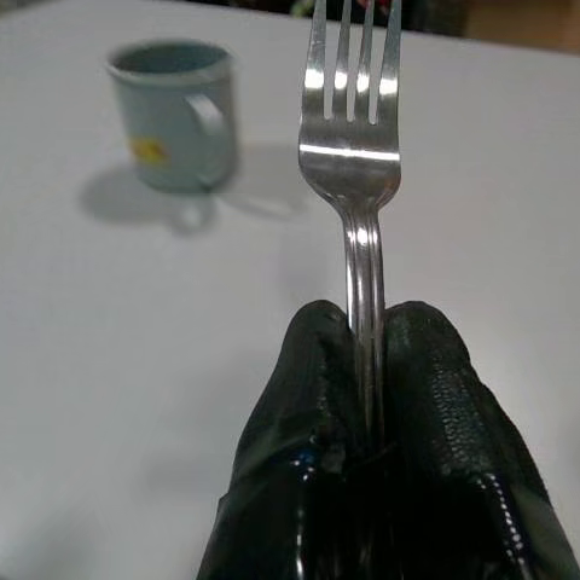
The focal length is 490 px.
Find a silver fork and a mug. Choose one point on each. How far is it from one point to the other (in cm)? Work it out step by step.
Silver fork: pixel (348, 151), depth: about 12.2 cm
Mug: pixel (172, 83), depth: about 27.6 cm
Gap across the image: about 12.4 cm
Depth gap = 27.6 - 12.2 = 15.4 cm
Total distance = sqrt(gap across the image^2 + depth gap^2) = sqrt(12.4^2 + 15.4^2) = 19.8 cm
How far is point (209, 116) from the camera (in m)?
0.29
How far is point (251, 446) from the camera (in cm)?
6.4
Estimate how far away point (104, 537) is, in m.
0.17
